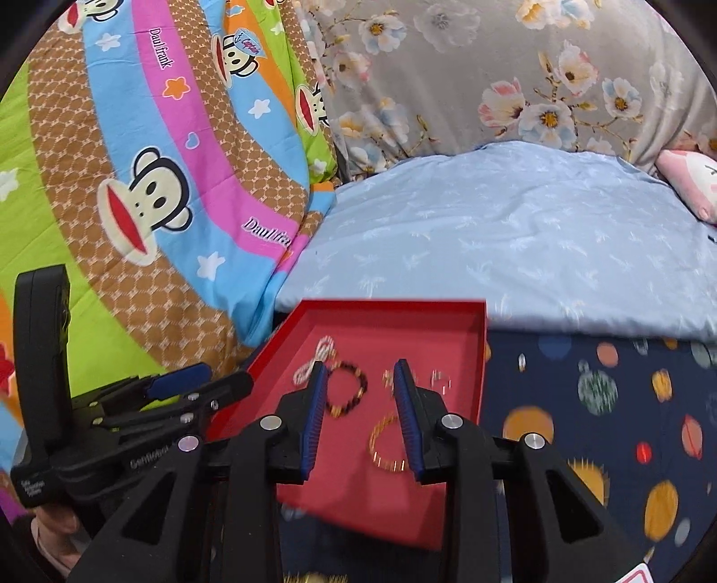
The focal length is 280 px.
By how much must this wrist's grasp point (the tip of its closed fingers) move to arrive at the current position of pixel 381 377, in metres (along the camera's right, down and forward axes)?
(0.021, 0.045, 0.165)

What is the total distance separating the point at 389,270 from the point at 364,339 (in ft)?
0.372

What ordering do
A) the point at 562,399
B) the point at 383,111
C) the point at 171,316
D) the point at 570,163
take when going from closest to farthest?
the point at 562,399, the point at 171,316, the point at 570,163, the point at 383,111

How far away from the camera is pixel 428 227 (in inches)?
19.04

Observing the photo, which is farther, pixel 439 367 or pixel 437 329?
pixel 437 329

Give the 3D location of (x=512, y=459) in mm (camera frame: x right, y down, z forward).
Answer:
(45, 46, 63)

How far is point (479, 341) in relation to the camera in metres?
0.283

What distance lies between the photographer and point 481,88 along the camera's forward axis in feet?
2.129

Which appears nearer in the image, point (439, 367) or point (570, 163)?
point (439, 367)

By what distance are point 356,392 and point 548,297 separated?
0.245 metres

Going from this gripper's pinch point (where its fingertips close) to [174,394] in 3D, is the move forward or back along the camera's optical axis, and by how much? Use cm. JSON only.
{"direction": "forward", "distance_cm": 3.8}

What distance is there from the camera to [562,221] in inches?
15.66

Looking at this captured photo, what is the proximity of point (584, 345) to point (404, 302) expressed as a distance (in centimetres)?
22.3

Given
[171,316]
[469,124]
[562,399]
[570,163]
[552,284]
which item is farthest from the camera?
[469,124]

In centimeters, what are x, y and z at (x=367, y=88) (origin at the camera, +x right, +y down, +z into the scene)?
(2.6, -77.4, 79.0)

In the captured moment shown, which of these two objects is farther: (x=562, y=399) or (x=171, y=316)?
(x=171, y=316)

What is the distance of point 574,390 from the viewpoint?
0.203 meters

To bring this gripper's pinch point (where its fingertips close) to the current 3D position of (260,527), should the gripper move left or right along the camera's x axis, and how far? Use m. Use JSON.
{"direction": "left", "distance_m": 0.022}

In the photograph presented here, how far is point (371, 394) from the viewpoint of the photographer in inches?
11.01

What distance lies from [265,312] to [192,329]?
124mm

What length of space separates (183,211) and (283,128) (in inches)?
14.92

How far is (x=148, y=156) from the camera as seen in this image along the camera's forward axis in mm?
352

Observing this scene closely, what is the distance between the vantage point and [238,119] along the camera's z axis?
555 mm

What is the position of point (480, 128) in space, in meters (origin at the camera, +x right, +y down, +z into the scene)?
(0.423, -0.611, 0.772)

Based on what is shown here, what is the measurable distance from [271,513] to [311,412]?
1.67 inches

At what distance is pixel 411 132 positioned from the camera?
0.883 metres

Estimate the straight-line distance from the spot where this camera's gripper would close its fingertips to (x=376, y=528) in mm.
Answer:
147
